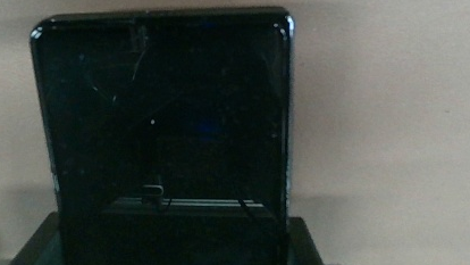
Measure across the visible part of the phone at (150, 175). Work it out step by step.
Real size ≈ 7.0 cm
Opposite edges: (53, 175), (287, 175)
Apparent size = 287 - 53 = 234 px
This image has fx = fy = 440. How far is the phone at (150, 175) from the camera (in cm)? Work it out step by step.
Distance = focal length * real size / apparent size = 440 * 7.0 / 234 = 13.2 cm
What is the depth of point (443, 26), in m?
0.134
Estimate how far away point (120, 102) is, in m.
0.124
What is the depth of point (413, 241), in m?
0.158
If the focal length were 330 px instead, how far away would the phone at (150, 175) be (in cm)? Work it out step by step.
Distance = focal length * real size / apparent size = 330 * 7.0 / 234 = 9.9 cm
